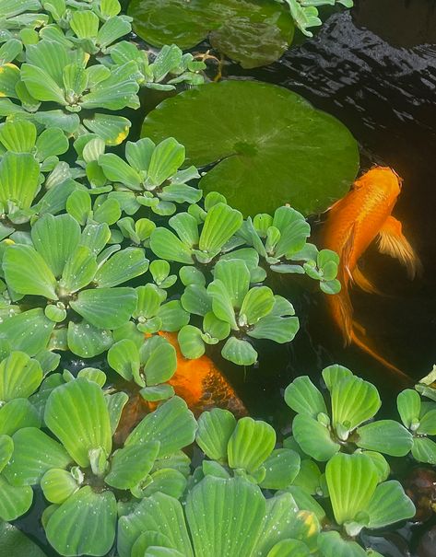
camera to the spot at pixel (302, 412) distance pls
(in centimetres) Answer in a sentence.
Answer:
Looking through the camera, the spot at pixel (302, 412) is about 74.5 centimetres away.
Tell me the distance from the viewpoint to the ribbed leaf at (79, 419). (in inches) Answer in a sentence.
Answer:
Seen from the camera, the ribbed leaf at (79, 419) lies at a depth of 27.2 inches.
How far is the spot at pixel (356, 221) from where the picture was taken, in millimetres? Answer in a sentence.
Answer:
In camera coordinates, the spot at pixel (356, 221) has a depth of 989 millimetres.
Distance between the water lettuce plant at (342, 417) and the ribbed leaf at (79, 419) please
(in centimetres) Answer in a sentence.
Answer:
The ribbed leaf at (79, 419) lies at a distance from the water lettuce plant at (342, 417) of about 23.5 centimetres.
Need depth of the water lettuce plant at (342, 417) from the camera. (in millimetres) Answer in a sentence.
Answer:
In camera coordinates, the water lettuce plant at (342, 417) has a depth of 754 millimetres.
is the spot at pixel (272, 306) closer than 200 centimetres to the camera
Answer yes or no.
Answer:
yes
